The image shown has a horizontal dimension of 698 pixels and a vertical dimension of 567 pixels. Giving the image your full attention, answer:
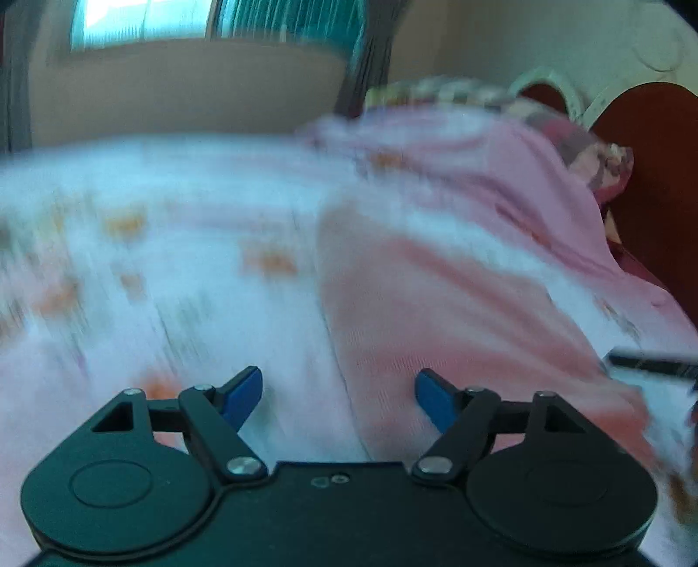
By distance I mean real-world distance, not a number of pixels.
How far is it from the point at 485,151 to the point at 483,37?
1.137 meters

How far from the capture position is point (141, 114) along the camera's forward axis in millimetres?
1052

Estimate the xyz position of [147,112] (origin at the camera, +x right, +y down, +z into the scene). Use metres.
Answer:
(-0.859, -0.801, 1.060)

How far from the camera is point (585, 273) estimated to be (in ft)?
1.412

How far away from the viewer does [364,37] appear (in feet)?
3.715

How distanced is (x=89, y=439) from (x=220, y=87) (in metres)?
1.513

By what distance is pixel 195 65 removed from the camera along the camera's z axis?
1037 millimetres

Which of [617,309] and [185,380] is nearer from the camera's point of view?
[185,380]

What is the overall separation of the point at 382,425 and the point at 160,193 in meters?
0.398

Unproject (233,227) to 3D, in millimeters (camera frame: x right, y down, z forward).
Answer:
(-110, -68, 308)

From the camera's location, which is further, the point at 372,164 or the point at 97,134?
the point at 97,134

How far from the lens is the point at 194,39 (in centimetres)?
97.0

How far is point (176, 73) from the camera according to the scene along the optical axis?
102.4 centimetres

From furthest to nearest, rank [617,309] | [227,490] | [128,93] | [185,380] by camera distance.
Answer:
[128,93] → [617,309] → [185,380] → [227,490]

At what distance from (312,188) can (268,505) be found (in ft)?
1.474

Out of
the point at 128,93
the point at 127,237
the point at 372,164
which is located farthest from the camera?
the point at 128,93

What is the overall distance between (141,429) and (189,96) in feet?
4.946

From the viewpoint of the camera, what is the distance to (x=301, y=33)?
116.4 cm

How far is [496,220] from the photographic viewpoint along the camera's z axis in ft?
1.511

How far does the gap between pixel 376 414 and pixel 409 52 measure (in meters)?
1.748

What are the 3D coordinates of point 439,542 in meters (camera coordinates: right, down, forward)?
(0.016, 0.040, 0.039)

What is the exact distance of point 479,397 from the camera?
0.087 meters

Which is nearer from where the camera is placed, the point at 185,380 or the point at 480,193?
the point at 185,380
